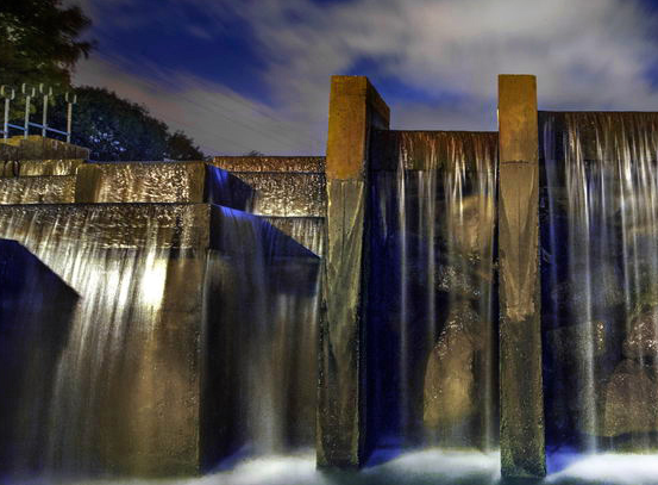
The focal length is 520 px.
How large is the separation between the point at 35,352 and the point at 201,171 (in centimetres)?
304

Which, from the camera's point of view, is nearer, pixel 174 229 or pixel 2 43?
pixel 174 229

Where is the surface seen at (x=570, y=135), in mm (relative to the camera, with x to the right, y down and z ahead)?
(3426, -1515, 6704)

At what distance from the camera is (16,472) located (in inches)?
245

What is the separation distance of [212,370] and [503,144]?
4221mm

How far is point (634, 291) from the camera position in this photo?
264 inches

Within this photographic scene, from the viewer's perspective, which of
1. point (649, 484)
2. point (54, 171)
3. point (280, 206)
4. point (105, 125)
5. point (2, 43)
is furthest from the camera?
point (105, 125)

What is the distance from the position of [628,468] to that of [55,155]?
13.5m

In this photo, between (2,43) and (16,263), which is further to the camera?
(2,43)

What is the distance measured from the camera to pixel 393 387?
7218mm

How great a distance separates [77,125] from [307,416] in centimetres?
2738

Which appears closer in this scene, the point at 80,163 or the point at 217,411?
the point at 217,411

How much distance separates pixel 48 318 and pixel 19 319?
0.25 m

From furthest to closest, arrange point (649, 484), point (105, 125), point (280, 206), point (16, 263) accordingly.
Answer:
point (105, 125)
point (280, 206)
point (16, 263)
point (649, 484)

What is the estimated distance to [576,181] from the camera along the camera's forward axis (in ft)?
22.3

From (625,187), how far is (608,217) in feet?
1.60

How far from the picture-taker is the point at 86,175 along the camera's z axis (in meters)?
8.89

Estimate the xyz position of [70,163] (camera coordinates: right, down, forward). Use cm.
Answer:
(-455, -148, 1086)

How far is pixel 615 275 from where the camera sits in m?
6.78

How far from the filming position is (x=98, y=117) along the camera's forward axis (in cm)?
3175

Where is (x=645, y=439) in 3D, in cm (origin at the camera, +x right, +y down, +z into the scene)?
(414, 259, 610)

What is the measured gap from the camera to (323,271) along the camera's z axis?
22.3ft

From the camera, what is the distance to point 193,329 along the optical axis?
5.89 metres
